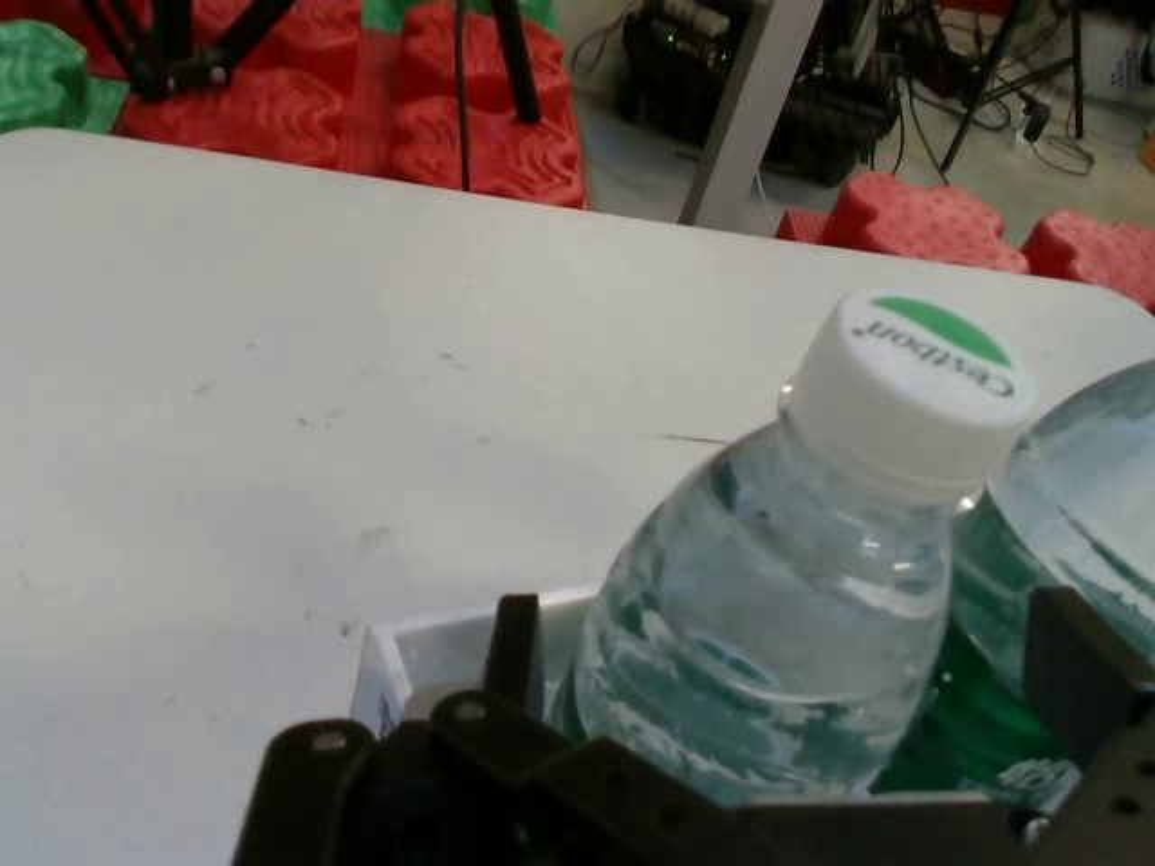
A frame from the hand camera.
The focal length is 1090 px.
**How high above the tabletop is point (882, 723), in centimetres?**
About 13.2 cm

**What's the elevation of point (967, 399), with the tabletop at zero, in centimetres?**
About 19.3 cm

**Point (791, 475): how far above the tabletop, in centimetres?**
About 16.9 cm

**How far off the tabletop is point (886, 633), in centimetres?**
About 15.0 cm

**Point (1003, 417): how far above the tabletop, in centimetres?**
About 19.2 cm

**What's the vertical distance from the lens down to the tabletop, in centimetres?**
About 27.5 cm

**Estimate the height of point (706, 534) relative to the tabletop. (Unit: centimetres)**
About 15.1 cm

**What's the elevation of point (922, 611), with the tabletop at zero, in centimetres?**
About 15.2 cm

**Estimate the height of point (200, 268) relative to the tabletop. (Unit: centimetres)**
About 0.0 cm

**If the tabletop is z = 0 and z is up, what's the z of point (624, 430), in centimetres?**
About 0.0 cm

